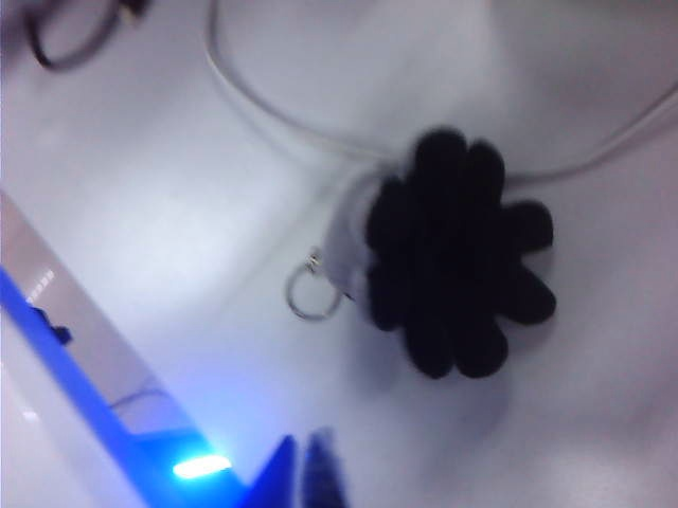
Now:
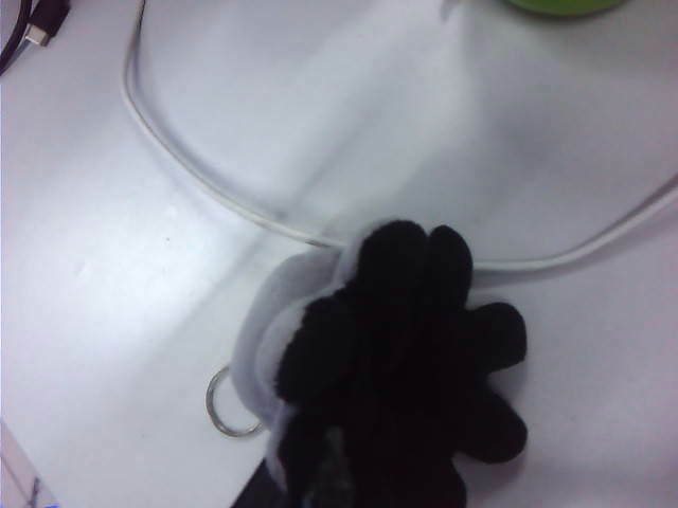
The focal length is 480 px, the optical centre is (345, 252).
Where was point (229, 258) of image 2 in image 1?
[301, 185]
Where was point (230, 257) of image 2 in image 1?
[301, 184]
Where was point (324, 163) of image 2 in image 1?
[377, 103]
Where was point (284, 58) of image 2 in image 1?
[339, 20]
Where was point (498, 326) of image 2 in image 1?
[526, 215]
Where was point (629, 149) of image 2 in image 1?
[631, 73]
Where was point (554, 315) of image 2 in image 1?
[572, 209]
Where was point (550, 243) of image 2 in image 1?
[567, 153]
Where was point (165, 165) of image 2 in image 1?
[243, 115]
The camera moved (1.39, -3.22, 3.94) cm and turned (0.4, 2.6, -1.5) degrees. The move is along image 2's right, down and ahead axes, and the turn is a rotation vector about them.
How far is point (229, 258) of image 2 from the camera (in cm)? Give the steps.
In image 1: (301, 185)
Lens distortion: small
Without the rotation = (301, 185) rotated by (-0.4, -2.6, 1.5) degrees = (281, 187)
Shift in y = 187 − 258 = -71 px
Pixels from centre = 187 − 252 = -65 px
Depth = (focal length × move down − pixels from centre × move ahead) ÷ shift = (480 × (-3.22) − (-65) × 3.94) ÷ (-71) = (-1545.6 − (-256.1)) ÷ (-71) = -1289.5 ÷ (-71) = 18.2 cm
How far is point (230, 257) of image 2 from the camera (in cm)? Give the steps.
In image 1: (301, 184)
Lens distortion: small
Without the rotation = (301, 184) rotated by (-0.4, -2.6, 1.5) degrees = (281, 186)
Shift in y = 186 − 257 = -71 px
Pixels from centre = 186 − 252 = -66 px
Depth = (focal length × move down − pixels from centre × move ahead) ÷ shift = (480 × (-3.22) − (-66) × 3.94) ÷ (-71) = (-1545.6 − (-260.04)) ÷ (-71) = -1285.56 ÷ (-71) = 18.1 cm
